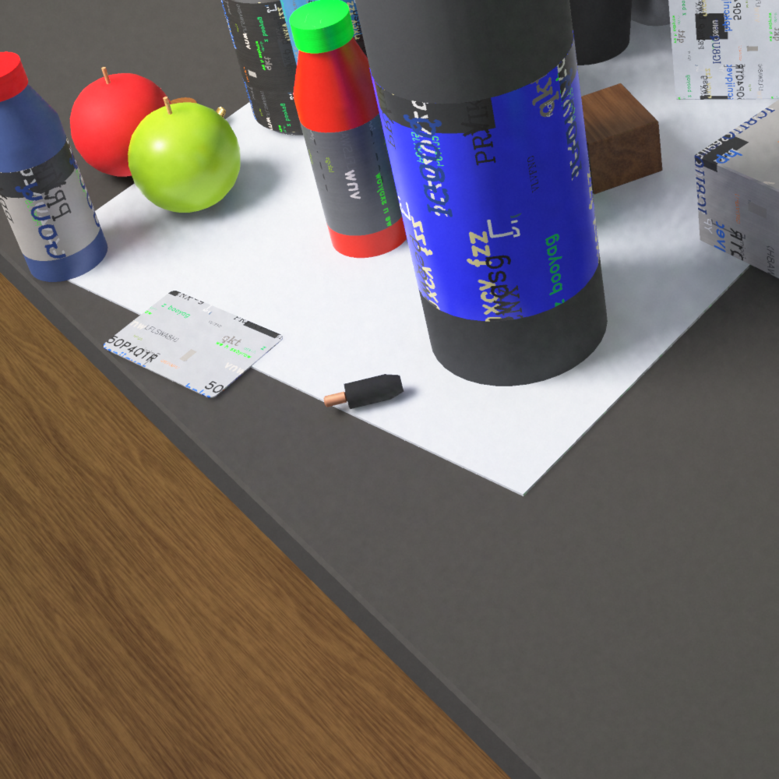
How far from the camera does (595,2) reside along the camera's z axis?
35.04 inches

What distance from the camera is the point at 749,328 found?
2.351ft

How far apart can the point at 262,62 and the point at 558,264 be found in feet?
0.962

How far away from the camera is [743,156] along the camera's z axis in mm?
728

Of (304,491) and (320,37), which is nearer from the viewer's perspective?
(304,491)

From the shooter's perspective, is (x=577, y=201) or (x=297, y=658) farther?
(x=297, y=658)

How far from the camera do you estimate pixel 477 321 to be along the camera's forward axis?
69.3 cm

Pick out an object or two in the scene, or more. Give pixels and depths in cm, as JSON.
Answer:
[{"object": "block", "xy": [619, 138], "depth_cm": 80.2}, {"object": "card", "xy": [193, 343], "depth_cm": 78.5}]

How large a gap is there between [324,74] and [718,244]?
0.214 m

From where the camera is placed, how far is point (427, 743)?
1362 mm

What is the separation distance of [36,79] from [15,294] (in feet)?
3.334

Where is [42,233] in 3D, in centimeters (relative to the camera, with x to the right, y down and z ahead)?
(-19.1, -8.6, 83.2)

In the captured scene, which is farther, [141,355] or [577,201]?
[141,355]

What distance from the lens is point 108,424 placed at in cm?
178.6

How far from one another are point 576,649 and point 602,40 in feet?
1.469

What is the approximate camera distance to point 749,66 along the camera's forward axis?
84.7 centimetres

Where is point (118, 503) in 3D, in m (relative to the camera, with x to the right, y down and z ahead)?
(-0.300, 0.126, 1.678)

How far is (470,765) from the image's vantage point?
133.6 centimetres
